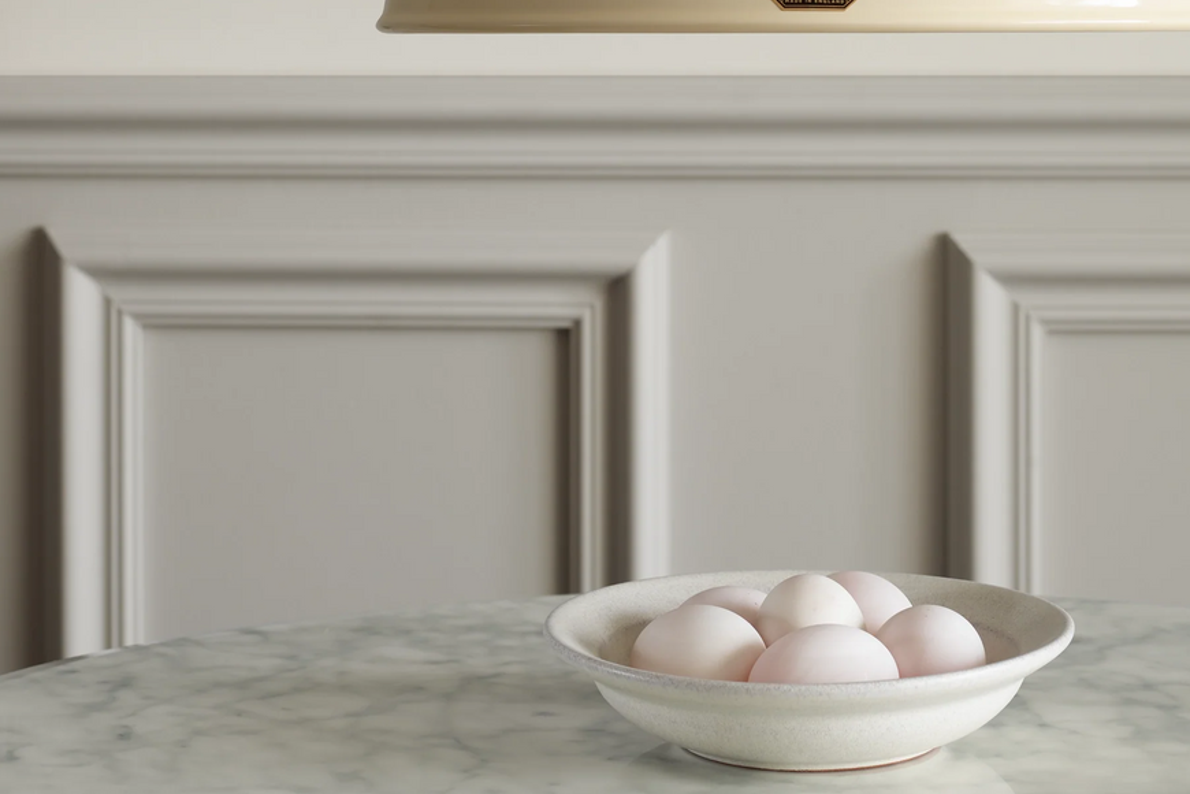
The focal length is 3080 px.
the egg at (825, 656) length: 0.07 metres
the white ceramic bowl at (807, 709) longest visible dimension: 0.23 metres
